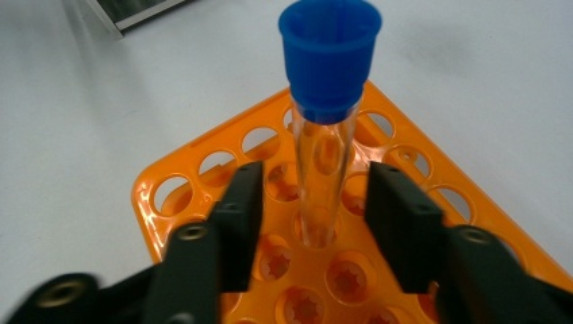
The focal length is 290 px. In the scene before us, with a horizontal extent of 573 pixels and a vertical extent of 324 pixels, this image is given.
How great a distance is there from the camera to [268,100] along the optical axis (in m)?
0.142

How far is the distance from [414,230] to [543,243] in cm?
13.2

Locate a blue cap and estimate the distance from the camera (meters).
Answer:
(331, 57), 0.043 meters

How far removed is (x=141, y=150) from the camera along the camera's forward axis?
0.644 ft

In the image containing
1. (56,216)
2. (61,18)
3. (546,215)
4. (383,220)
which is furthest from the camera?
(61,18)

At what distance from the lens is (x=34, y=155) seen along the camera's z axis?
0.664 feet

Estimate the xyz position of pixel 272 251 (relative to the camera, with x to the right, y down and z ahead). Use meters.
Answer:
(-0.005, 0.034, 0.114)

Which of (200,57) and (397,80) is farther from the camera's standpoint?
(200,57)

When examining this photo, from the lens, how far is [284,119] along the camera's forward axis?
13.9 centimetres

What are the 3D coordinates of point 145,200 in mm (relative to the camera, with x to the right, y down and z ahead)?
(-61, 16, 126)

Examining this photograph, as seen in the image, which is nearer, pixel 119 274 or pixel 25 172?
pixel 119 274

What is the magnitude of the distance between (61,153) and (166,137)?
75 millimetres

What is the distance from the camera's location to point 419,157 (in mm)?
124

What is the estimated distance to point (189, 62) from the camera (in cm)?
22.8

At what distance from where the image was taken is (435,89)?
0.639 ft

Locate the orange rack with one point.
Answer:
[204,168]

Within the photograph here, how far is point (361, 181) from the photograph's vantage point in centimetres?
11.8

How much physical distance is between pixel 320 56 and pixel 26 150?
0.248 meters

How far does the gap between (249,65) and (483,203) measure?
17.4 centimetres
